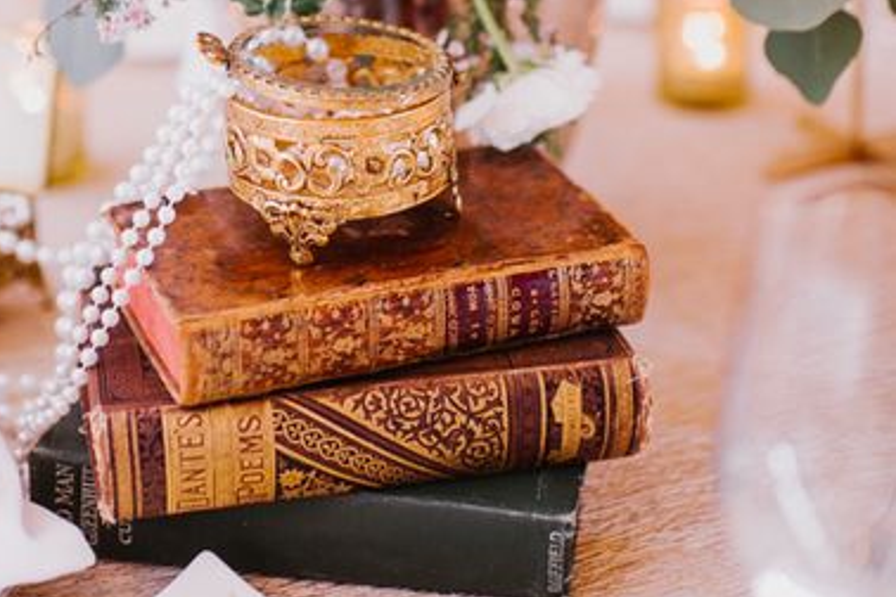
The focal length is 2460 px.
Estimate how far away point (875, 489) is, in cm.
84.4
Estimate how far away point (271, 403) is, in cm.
83.8
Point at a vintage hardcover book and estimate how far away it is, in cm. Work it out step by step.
Location: (359, 425)
Edge pixels: (93, 453), (648, 396)
Apparent size = √((648 − 93)² + (453 − 396)²) = 558 px
Actual size ≈ 19.1 cm
Depth = focal length × actual size / apparent size = 2460 × 19.1 / 558 = 84.2 cm
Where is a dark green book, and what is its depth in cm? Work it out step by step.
Location: (349, 527)
Edge pixels: (32, 498), (572, 546)
Apparent size = √((572 − 32)² + (546 − 498)²) = 542 px
Actual size ≈ 18.7 cm
Depth = focal length × actual size / apparent size = 2460 × 18.7 / 542 = 84.9 cm
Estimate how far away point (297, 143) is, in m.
0.858
